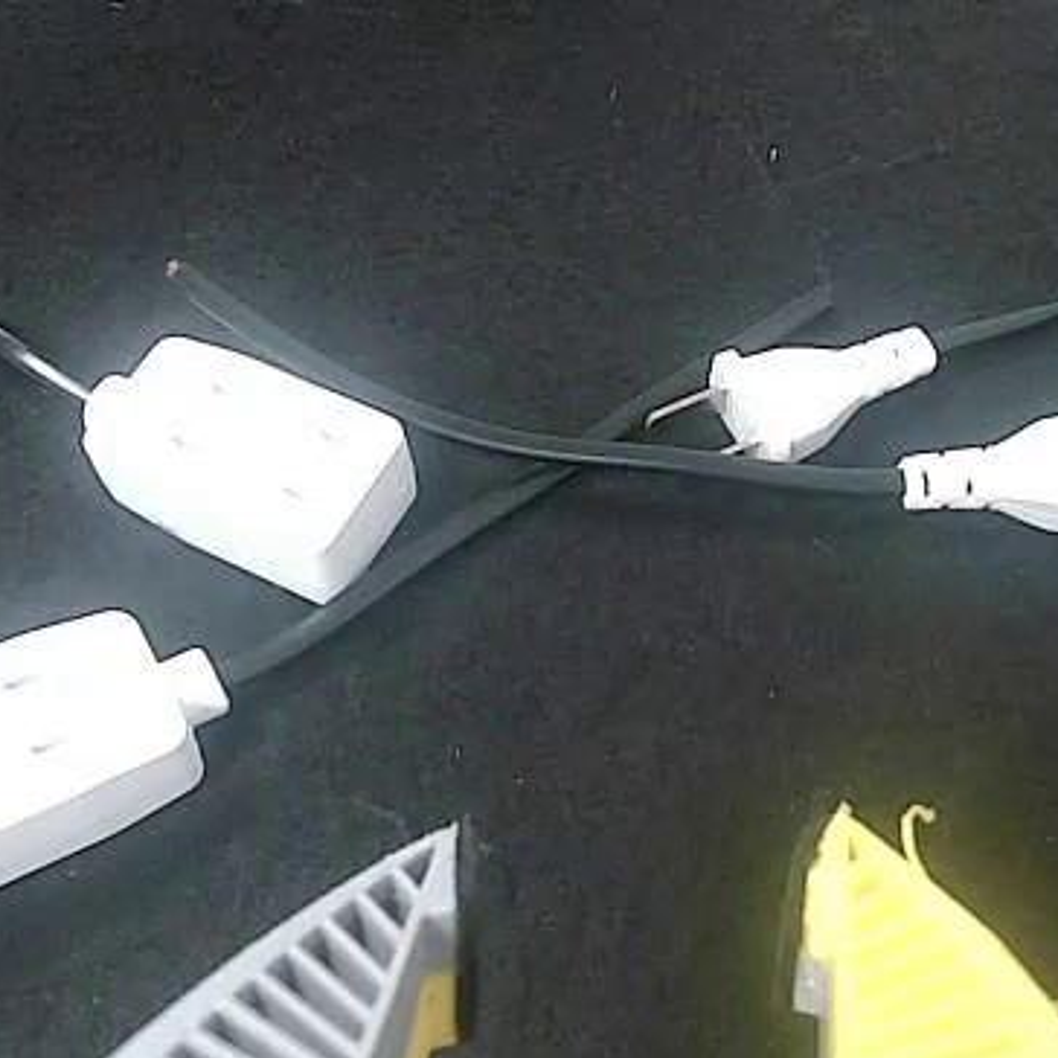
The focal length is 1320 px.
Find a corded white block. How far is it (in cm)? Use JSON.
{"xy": [283, 478], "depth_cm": 21.1}
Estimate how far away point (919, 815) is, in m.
0.203
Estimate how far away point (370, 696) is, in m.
0.214
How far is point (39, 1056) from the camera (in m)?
0.189
